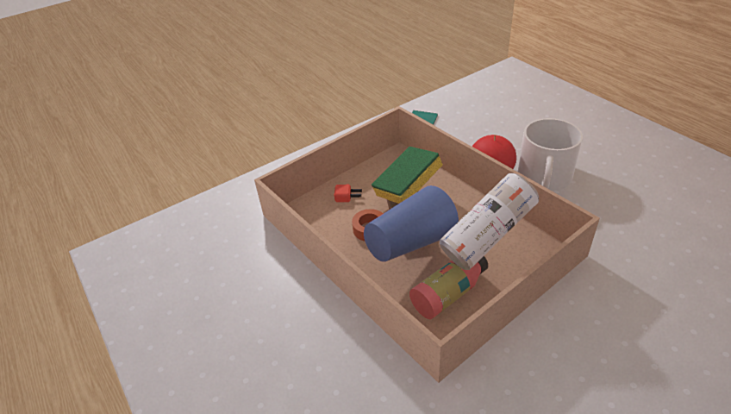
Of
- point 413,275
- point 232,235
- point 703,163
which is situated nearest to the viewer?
point 413,275

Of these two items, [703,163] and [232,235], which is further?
[703,163]

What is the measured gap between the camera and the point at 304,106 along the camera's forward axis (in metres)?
2.913

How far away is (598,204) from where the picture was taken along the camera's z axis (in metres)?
0.846

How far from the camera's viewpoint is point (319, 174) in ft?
2.972

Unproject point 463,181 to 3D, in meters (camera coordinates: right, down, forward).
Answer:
(0.165, -0.043, 0.904)

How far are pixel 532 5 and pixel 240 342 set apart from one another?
2.920 feet

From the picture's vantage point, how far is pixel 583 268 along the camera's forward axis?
75.2 cm

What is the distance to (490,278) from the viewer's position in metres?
0.746

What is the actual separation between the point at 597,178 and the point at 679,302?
10.15 inches

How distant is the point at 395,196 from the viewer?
815mm

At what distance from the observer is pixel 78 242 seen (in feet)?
7.293

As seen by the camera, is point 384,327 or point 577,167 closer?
point 384,327

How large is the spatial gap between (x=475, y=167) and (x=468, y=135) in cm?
16.0

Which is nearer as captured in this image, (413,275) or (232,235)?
(413,275)

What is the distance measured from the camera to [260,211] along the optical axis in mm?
884

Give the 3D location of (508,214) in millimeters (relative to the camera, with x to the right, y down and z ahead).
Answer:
(178, 9, 671)

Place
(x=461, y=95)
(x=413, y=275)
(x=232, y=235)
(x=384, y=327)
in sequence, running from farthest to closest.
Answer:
(x=461, y=95), (x=232, y=235), (x=413, y=275), (x=384, y=327)

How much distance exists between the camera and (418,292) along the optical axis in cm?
68.3

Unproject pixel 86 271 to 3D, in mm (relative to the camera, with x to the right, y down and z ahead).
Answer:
(-419, 97, 809)

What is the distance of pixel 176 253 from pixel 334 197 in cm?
26.2

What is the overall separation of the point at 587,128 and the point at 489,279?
0.431 m

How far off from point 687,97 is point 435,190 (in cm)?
52.5
